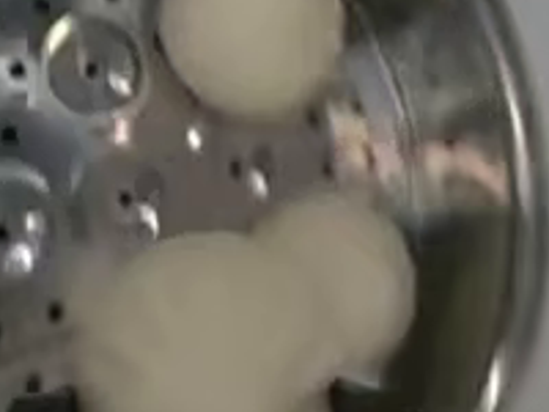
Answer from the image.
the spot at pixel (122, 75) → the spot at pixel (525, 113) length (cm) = 16.1
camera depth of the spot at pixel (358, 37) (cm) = 39.6
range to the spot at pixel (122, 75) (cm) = 35.7
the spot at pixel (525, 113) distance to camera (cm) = 37.2
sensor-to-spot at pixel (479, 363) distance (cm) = 36.7
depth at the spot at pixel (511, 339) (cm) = 36.5
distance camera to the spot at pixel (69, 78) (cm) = 34.6
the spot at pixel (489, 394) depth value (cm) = 36.1
